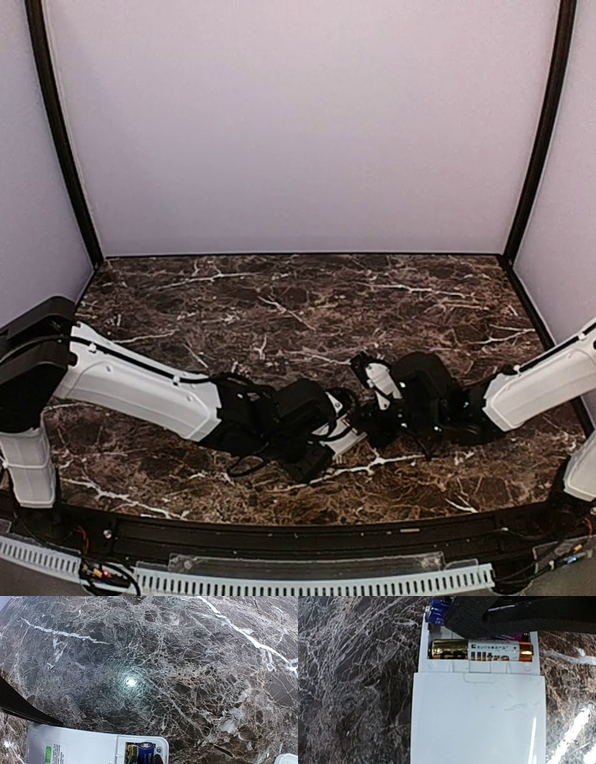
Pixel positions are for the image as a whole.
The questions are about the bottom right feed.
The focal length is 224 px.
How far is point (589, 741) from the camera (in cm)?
10.2
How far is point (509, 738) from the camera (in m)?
0.09
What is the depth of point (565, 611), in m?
0.07
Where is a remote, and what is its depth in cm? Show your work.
Position in the image: (476, 740)
Endpoints: (411, 737), (545, 737)
Span in pixels = 545 - 411 = 134 px
True span ≈ 5.3 cm
Depth = focal length × true span / span in pixels = 224 × 5.3 / 134 = 8.9 cm
